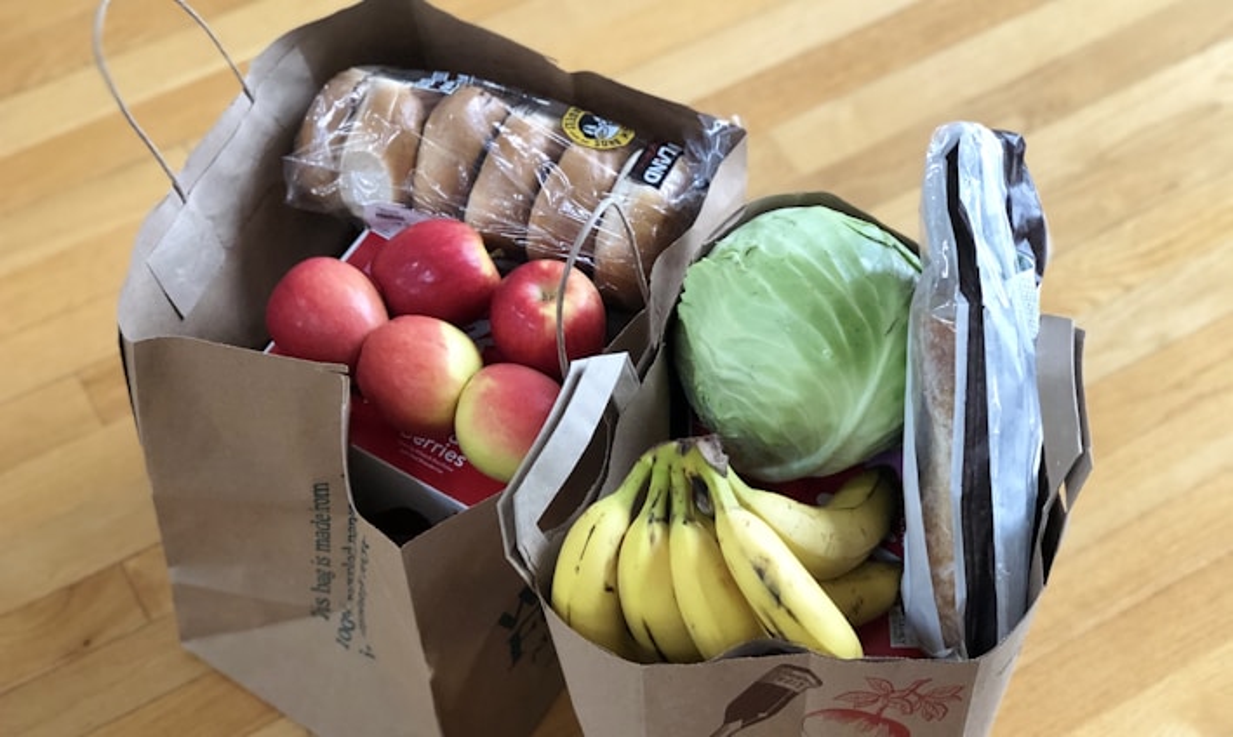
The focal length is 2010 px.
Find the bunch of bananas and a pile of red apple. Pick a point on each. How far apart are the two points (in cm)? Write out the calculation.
Bunch of bananas: at (722, 562), depth ≈ 112.0 cm
Pile of red apple: at (437, 341), depth ≈ 128.8 cm
Gap across the image ≈ 21.4 cm
Depth gap = 128.8 − 112.0 = 16.8 cm
Total distance = √(gap across the image² + depth gap²) = √(21.4² + 16.8²) = 27.2 cm
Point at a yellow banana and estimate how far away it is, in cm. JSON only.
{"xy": [771, 567], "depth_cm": 109.0}
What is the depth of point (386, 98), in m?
1.41
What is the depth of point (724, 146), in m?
1.35
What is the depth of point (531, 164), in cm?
137.8
